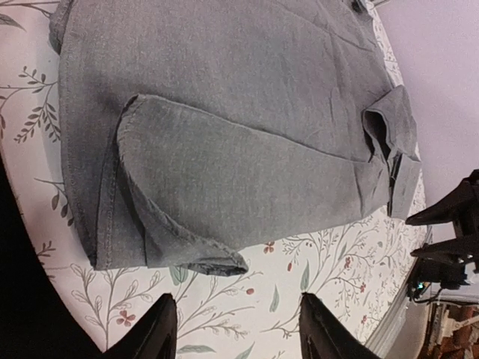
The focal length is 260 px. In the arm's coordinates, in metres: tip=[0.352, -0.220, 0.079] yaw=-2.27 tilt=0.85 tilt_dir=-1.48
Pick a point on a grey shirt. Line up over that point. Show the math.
Grey shirt: at (225, 134)
Going straight down, the gripper lands at: (164, 267)
Gap right in the image ≈ 0.038 m
Gap up in the image ≈ 0.090 m
Image right, in the arm's axes = (cos(yaw), sin(yaw)) = (cos(-2.27), sin(-2.27)) = (-0.644, -0.765)
Image up, in the arm's axes = (-sin(yaw), cos(yaw)) = (0.765, -0.644)
Move = gap right * image right + gap up * image up = 0.038 * (-0.644, -0.765) + 0.090 * (0.765, -0.644) = (0.044, -0.087) m
Goal = tip + move = (0.352, -0.220) + (0.044, -0.087) = (0.396, -0.307) m
Length of the move = sqrt(0.044^2 + (-0.087)^2) = 0.097 m
Lined up already (within 0.02 m)? 0.097 >= 0.02, so no
